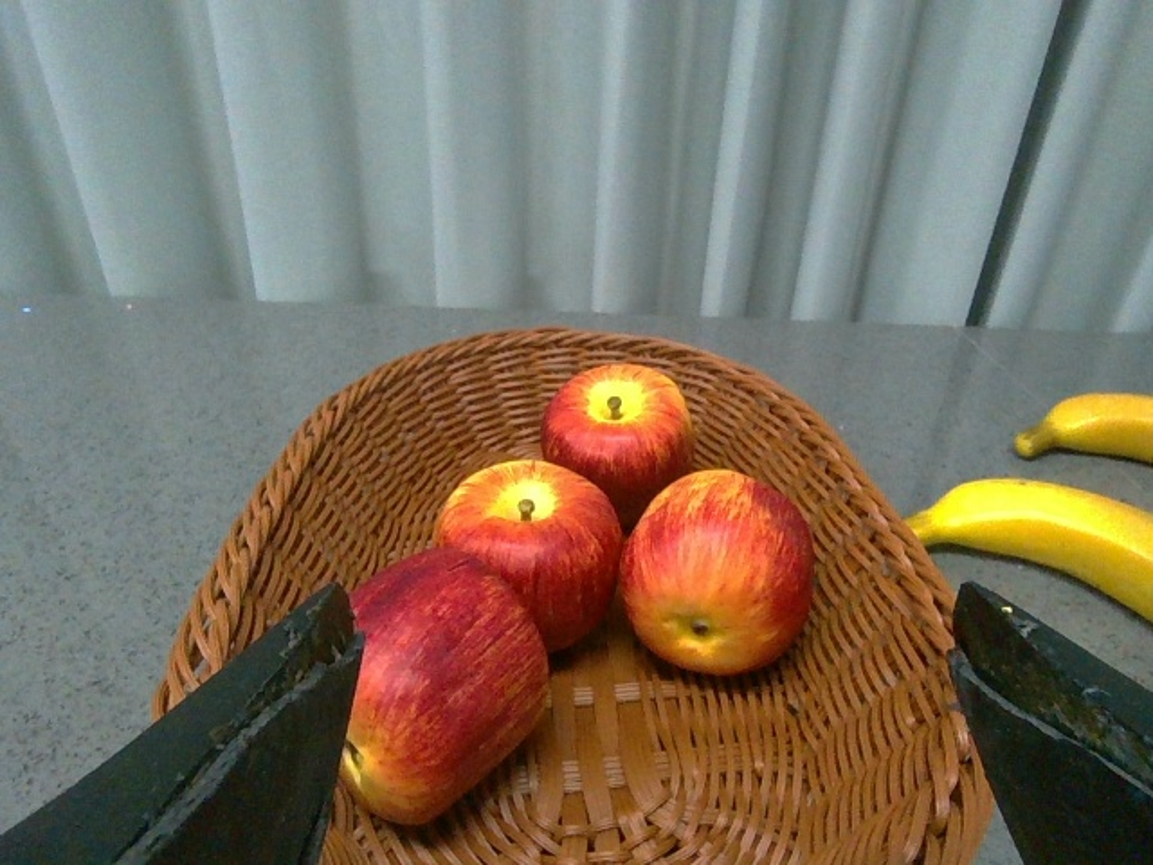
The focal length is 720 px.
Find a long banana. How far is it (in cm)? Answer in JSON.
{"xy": [1071, 530], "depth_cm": 33.0}
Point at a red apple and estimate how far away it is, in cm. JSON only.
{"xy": [530, 518], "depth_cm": 25.2}
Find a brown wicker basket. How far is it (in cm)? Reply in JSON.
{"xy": [835, 755], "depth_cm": 22.5}
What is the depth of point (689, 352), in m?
0.389
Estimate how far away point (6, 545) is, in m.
0.341
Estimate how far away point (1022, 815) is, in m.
0.084
